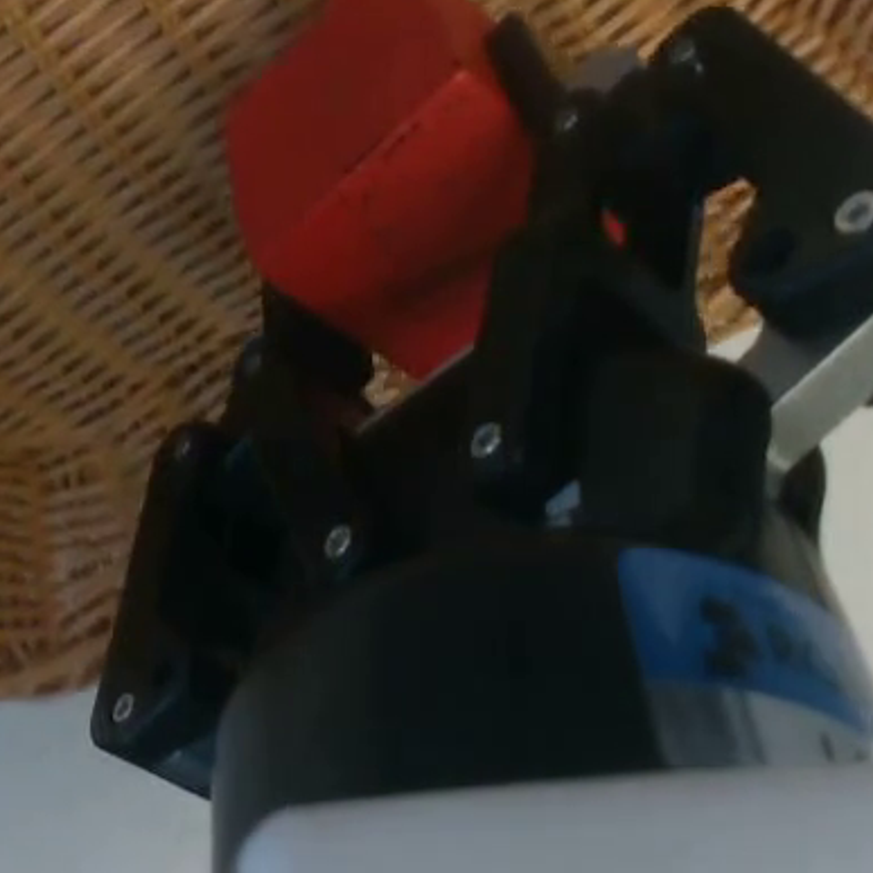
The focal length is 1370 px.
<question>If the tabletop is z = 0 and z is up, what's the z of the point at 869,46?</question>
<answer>Approximately 1.9 centimetres</answer>
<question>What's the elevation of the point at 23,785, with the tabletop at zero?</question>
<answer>Approximately 0.0 centimetres</answer>
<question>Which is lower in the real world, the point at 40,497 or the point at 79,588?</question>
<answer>The point at 40,497</answer>
